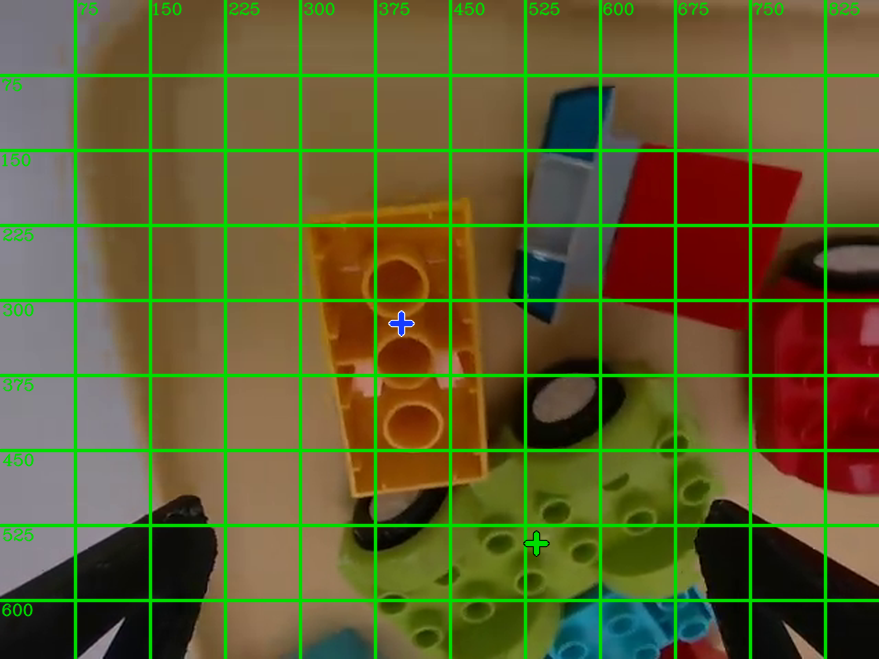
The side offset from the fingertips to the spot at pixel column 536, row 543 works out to 0.022 meters right.
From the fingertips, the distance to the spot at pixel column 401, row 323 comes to 0.044 meters.
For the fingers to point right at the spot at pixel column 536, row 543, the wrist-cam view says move down.
